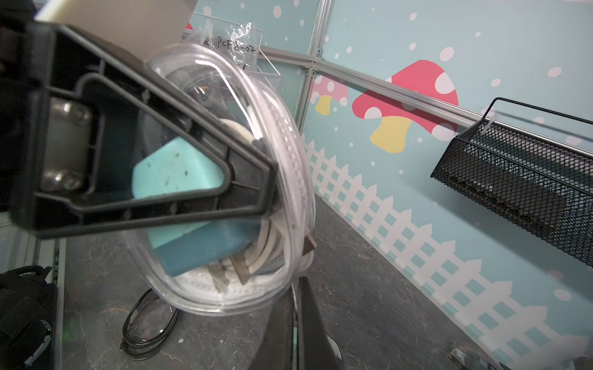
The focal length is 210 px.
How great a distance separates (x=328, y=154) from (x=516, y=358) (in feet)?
2.282

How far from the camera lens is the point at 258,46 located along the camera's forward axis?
1.866 ft

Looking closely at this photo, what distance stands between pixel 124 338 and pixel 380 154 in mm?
712

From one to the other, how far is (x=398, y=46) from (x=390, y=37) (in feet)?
0.116

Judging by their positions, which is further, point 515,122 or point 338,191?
point 338,191

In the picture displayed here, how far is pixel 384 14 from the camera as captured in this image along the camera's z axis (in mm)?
569

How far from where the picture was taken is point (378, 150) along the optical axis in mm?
652

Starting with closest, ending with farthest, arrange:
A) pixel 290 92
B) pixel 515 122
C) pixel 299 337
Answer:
pixel 299 337
pixel 515 122
pixel 290 92

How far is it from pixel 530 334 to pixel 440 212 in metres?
0.287

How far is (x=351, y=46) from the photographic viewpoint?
658 mm

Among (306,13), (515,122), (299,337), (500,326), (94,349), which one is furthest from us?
(306,13)

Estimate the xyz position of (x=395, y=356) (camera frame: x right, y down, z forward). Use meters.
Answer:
(0.222, 0.352, 0.439)

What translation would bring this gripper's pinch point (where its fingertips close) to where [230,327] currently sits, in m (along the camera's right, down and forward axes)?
(-0.122, 0.226, 0.319)

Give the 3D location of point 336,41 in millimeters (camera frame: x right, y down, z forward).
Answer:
(152, -432, 695)

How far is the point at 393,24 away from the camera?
0.558 meters

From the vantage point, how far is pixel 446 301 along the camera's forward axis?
57.2 centimetres

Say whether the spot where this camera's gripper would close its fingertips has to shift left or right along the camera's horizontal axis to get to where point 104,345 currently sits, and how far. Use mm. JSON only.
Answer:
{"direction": "left", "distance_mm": 321}

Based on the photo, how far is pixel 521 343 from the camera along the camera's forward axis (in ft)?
1.539

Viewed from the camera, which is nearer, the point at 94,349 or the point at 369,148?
the point at 94,349

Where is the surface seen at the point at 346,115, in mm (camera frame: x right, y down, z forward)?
(191, -207, 717)

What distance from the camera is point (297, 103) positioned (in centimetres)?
83.8

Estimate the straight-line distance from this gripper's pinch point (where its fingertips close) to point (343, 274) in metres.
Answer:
0.532

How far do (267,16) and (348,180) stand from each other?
549mm

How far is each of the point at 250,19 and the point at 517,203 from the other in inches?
27.36

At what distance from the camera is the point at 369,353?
43.2 centimetres

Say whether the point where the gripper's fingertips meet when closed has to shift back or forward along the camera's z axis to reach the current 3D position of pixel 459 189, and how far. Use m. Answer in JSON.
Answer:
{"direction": "forward", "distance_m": 0.271}

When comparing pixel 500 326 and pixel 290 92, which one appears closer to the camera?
pixel 500 326
